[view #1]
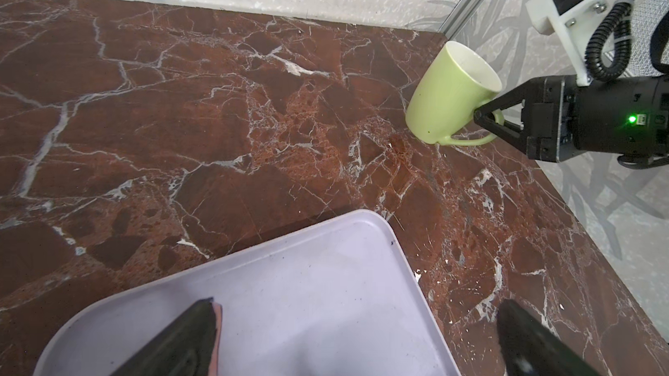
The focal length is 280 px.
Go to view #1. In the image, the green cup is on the right.
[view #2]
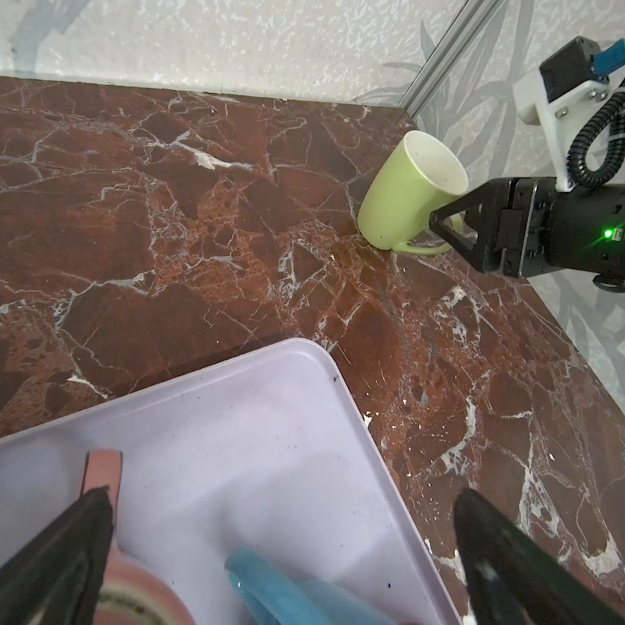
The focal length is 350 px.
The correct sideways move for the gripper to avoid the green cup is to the left.
